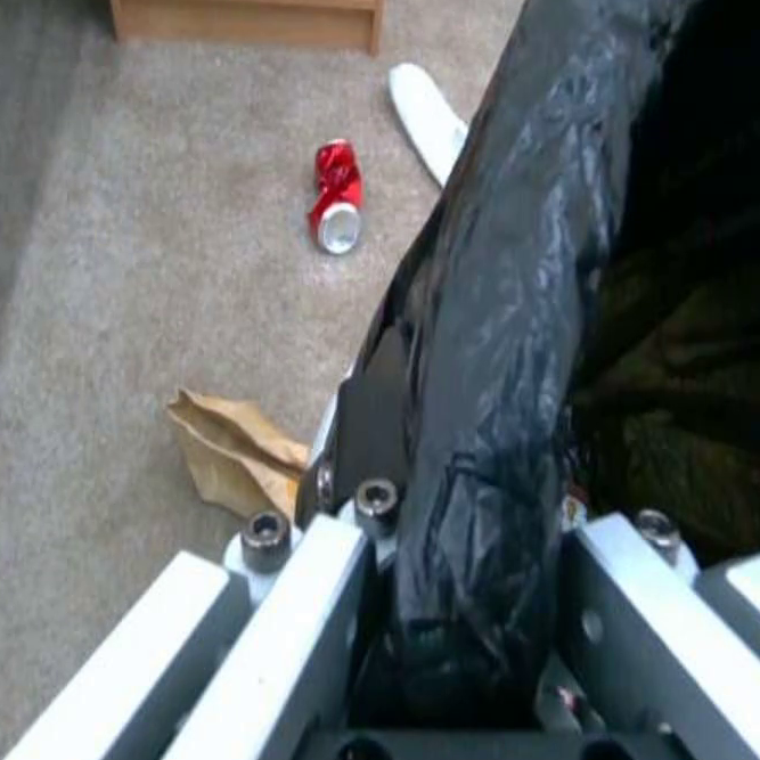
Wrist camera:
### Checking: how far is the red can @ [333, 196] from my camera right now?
Roughly 0.681 metres

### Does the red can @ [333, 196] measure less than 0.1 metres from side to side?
Yes

